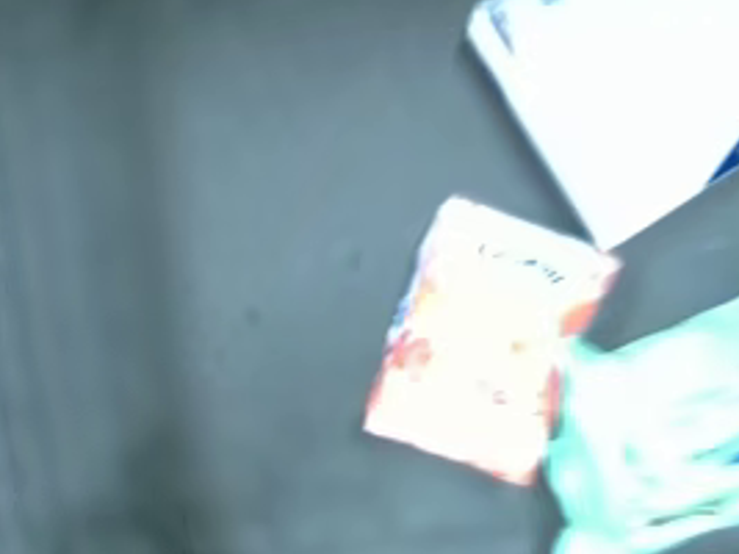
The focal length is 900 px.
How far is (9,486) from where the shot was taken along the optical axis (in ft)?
0.957

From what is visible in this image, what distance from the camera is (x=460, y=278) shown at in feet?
0.842

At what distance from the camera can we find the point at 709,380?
0.257 m

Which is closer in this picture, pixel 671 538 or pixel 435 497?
pixel 671 538

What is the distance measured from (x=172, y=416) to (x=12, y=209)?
0.269ft

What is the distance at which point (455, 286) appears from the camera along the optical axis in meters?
0.257

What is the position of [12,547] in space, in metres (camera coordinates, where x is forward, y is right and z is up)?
(0.294, -0.117, -0.089)

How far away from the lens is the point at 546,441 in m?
0.261

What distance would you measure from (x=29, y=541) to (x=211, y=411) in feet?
0.250

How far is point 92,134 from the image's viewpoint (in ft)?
0.897

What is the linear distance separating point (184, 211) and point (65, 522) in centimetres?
11.0

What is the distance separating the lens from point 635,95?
252 mm

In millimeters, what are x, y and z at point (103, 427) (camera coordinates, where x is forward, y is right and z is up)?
(288, -85, -48)

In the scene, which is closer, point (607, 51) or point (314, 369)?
point (607, 51)

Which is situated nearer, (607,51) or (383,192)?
(607,51)

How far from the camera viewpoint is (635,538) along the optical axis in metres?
0.266

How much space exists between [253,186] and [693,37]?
0.440ft

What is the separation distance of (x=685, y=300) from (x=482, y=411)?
0.074 metres

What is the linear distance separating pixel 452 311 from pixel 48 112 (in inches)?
5.38

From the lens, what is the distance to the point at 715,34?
248 mm

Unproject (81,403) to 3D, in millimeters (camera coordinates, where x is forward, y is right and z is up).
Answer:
(287, -92, -40)
